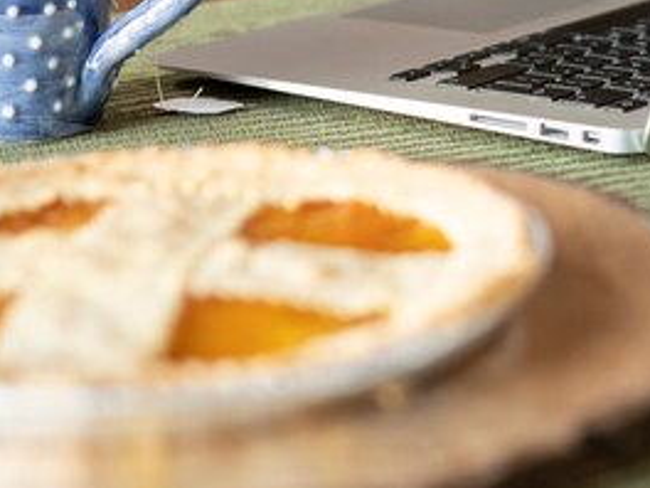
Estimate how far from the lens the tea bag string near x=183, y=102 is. 114.9 centimetres
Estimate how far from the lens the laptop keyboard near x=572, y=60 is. 116.5 centimetres
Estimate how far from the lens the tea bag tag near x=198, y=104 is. 114.4 centimetres
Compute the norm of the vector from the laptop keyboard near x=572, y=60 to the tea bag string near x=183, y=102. 12.9 centimetres
